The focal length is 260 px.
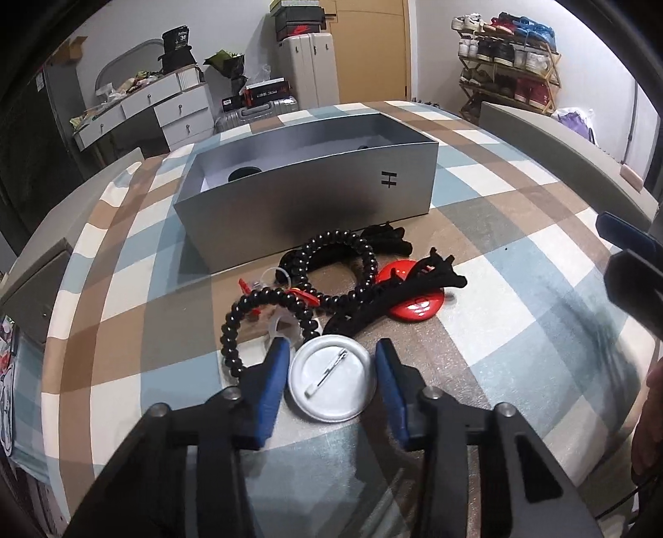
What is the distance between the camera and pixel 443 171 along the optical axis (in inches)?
9.71

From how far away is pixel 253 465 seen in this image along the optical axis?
95 millimetres

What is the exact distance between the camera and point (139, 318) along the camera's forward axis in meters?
0.156

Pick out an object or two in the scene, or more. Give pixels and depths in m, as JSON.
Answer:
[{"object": "open grey box", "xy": [307, 195], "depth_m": 0.155}, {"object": "white pin badge", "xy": [330, 379], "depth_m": 0.112}, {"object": "red badge", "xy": [418, 308], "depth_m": 0.137}, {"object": "checked tablecloth", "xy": [518, 269], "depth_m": 0.153}]

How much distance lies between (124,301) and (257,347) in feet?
0.481

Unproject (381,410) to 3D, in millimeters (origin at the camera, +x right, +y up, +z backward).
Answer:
(24, -61, -110)

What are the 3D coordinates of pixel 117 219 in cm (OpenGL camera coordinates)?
(-32.5, 9.7, -27.6)

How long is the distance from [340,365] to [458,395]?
63 millimetres

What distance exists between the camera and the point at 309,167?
0.141 meters

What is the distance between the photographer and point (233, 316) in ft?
0.411

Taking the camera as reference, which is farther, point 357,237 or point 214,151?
point 214,151

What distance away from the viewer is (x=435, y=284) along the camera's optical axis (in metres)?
0.135

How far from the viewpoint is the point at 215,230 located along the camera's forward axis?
0.498 feet

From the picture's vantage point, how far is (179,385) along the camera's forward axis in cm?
12.3

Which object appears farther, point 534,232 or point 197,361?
point 534,232

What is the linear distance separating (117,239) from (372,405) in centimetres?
34.0

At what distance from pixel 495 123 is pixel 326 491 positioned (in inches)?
24.24

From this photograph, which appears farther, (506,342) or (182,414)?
(506,342)
